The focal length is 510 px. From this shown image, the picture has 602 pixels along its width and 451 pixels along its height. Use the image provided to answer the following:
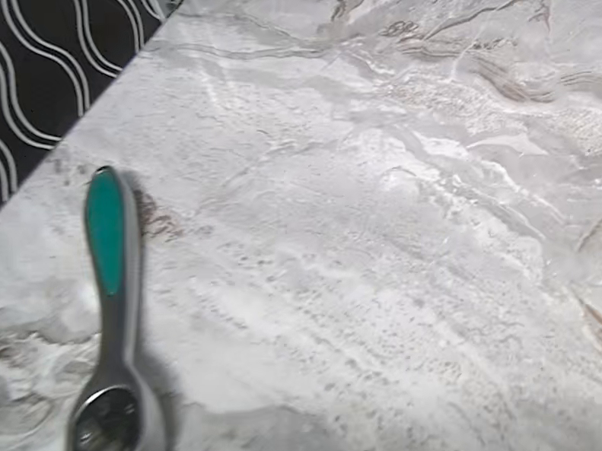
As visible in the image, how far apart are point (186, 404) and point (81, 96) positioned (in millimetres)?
257

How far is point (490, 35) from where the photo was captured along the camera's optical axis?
287 mm

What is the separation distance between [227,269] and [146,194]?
0.229 feet

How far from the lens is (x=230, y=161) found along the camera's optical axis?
26.9 cm

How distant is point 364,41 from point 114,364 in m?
0.217

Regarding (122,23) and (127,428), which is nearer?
(127,428)

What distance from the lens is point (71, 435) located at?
18.0 centimetres

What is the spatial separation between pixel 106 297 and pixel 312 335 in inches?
3.26

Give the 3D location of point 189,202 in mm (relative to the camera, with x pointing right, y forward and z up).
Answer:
(-47, 257, 9)

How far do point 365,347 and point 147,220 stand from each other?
12.5 cm

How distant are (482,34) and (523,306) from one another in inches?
7.15

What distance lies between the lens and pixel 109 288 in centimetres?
22.5

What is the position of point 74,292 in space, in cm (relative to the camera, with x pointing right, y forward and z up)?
(-8.8, 24.0, -2.7)

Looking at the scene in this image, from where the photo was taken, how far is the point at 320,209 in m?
0.231

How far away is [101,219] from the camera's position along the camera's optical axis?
0.829 ft

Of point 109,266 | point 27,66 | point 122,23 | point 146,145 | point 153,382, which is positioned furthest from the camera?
point 122,23

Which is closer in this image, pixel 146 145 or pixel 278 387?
pixel 278 387

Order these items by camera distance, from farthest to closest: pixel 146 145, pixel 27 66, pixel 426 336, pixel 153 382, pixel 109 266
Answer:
pixel 27 66 → pixel 146 145 → pixel 109 266 → pixel 153 382 → pixel 426 336

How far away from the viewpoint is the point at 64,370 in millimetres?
213

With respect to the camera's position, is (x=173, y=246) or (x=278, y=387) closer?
(x=278, y=387)

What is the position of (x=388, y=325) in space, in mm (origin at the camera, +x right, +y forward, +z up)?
(32, 182, -34)

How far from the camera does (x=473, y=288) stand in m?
0.181

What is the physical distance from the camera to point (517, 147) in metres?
0.222
